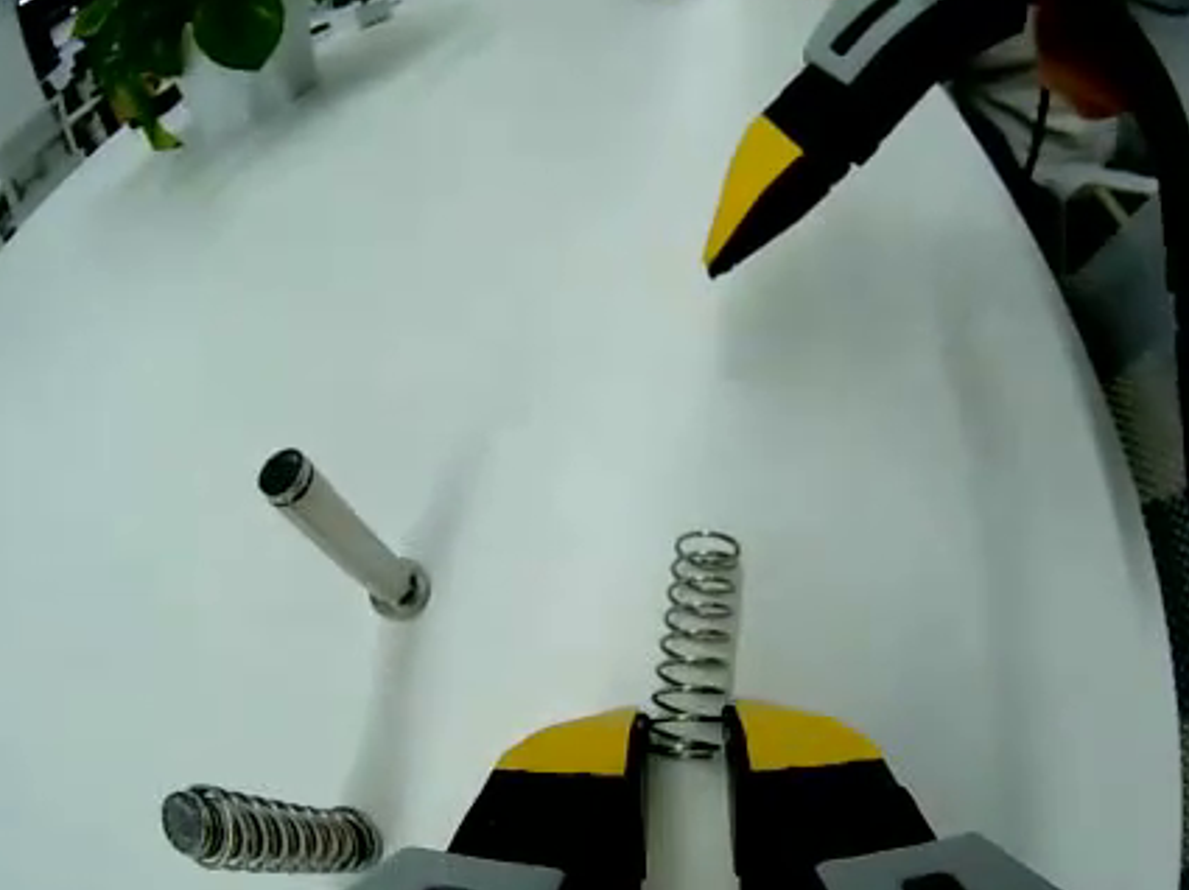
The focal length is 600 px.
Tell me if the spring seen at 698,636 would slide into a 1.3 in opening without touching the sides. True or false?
True
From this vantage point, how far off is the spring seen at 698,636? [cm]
13.6
